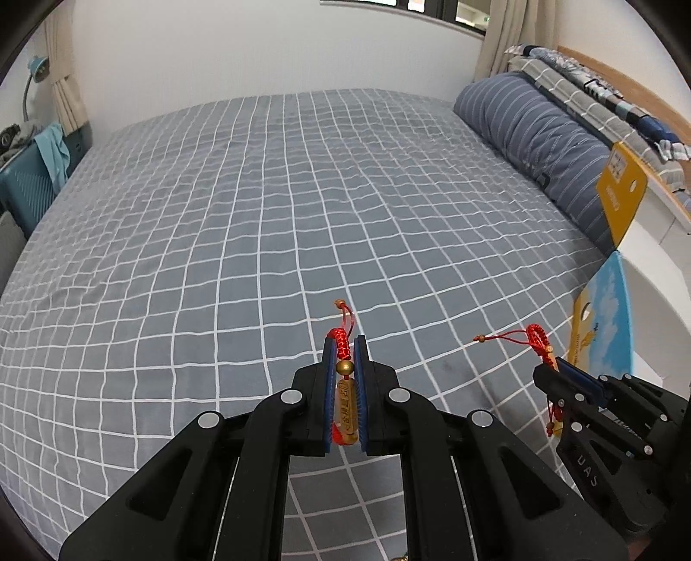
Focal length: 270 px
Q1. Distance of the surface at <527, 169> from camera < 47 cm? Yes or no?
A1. no

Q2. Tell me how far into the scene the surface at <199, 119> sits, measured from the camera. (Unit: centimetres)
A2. 62.5 cm

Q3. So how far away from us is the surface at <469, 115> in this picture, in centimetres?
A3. 73.0 cm

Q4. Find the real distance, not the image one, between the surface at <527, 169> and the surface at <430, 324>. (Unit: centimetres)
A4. 67.4 cm

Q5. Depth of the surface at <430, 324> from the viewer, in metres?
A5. 0.270 m

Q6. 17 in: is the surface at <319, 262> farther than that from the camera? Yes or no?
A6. no

